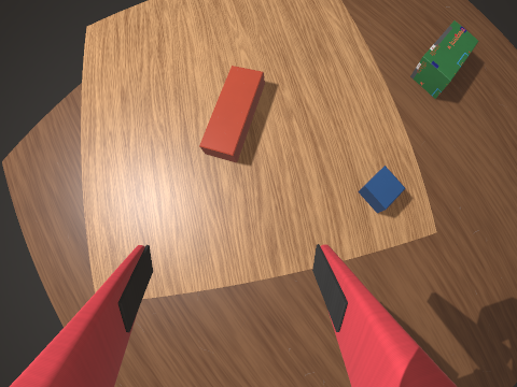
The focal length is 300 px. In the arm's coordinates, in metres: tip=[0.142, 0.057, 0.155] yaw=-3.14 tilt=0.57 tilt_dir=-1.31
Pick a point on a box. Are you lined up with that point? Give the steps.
Box: pixel (444, 59)
Where the gripper would land: (265, 254)
Gap right in the picture ≈ 0.241 m
Gap up in the picture ≈ 0.224 m
Picture right, in the arm's axes = (cos(yaw), sin(yaw)) = (cos(-3.14), sin(-3.14)) = (-1.000, -0.002)
Picture up, in the arm's axes = (-sin(yaw), cos(yaw)) = (0.002, -1.000)
Move = gap right × picture right + gap up × picture up = 0.241 × (-1.000, -0.002) + 0.224 × (0.002, -1.000) = (-0.241, -0.224) m
Target = tip + move = (0.142, 0.057) + (-0.241, -0.224) = (-0.099, -0.167) m
Length of the move = √((-0.241)² + (-0.224)²) = 0.329 m
Lined up (within 0.02 m)? 0.329 ≥ 0.02, so no
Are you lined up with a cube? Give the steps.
Cube: pixel (381, 189)
Where the gripper would land: (265, 254)
Gap right in the picture ≈ 0.127 m
Gap up in the picture ≈ 0.063 m
Picture right, in the arm's axes = (cos(yaw), sin(yaw)) = (cos(-3.14), sin(-3.14)) = (-1.000, -0.002)
Picture up, in the arm's axes = (-sin(yaw), cos(yaw)) = (0.002, -1.000)
Move = gap right × picture right + gap up × picture up = 0.127 × (-1.000, -0.002) + 0.063 × (0.002, -1.000) = (-0.127, -0.063) m
Target = tip + move = (0.142, 0.057) + (-0.127, -0.063) = (0.015, -0.006) m
Length of the move = √((-0.127)² + (-0.063)²) = 0.142 m
Lined up (within 0.02 m)? 0.142 ≥ 0.02, so no
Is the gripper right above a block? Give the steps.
Block: pixel (233, 114)
Where the gripper would land: (265, 254)
Gap right in the picture ≈ -0.031 m
Gap up in the picture ≈ 0.157 m
Picture right, in the arm's axes = (cos(yaw), sin(yaw)) = (cos(-3.14), sin(-3.14)) = (-1.000, -0.002)
Picture up, in the arm's axes = (-sin(yaw), cos(yaw)) = (0.002, -1.000)
Move = gap right × picture right + gap up × picture up = -0.031 × (-1.000, -0.002) + 0.157 × (0.002, -1.000) = (0.031, -0.157) m
Target = tip + move = (0.142, 0.057) + (0.031, -0.157) = (0.173, -0.100) m
Length of the move = √(0.031² + (-0.157)²) = 0.160 m
Lined up (within 0.02 m)? 0.160 ≥ 0.02, so no
